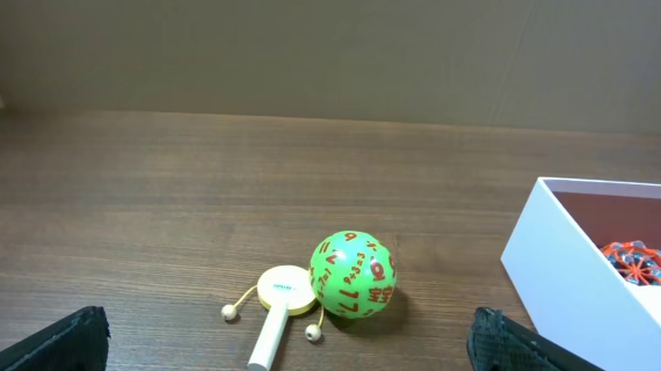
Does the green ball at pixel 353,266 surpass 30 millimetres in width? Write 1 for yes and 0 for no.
1
